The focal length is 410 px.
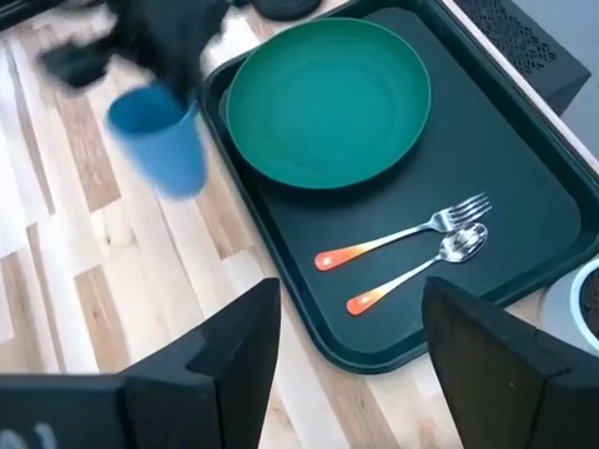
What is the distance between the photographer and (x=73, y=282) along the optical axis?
1.650ft

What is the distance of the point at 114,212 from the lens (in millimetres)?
529

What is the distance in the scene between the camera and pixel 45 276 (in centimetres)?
51.1

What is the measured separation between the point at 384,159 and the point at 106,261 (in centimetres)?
36.7

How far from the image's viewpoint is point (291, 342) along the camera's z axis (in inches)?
17.33

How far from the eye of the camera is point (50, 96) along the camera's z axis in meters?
0.615

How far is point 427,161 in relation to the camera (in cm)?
49.0

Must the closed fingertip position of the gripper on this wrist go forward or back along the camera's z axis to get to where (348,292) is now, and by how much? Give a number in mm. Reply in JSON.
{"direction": "forward", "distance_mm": 339}

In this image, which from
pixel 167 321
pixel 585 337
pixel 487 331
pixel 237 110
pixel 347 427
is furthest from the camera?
pixel 237 110

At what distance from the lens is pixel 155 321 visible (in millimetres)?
471

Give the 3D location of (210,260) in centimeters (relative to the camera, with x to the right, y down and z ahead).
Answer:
(-10.7, 4.3, 48.8)

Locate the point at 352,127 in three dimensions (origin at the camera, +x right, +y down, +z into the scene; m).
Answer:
(0.069, -0.125, 0.518)

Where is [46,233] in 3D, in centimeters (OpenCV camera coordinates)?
(-33.0, 1.2, 53.2)

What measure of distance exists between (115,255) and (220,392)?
50.1 cm

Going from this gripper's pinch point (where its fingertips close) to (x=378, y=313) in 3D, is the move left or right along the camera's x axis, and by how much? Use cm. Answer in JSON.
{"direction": "right", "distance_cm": 7.3}

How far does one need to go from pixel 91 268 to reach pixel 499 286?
0.482 metres

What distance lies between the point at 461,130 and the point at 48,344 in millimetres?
563

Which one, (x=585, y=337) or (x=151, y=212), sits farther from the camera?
(x=151, y=212)

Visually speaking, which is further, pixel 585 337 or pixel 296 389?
pixel 296 389

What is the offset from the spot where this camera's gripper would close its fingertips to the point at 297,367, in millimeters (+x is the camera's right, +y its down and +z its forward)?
(-16, 134, 321)

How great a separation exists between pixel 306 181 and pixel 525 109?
0.279 m

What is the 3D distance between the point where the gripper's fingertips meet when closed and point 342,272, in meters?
0.352

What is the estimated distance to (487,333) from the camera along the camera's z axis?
0.071 meters

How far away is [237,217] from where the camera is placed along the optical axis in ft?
1.646

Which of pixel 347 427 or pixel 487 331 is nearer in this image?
pixel 487 331

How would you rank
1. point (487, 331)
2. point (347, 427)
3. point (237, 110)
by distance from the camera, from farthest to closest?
point (237, 110) → point (347, 427) → point (487, 331)

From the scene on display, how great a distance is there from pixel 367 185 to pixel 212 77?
0.880 ft
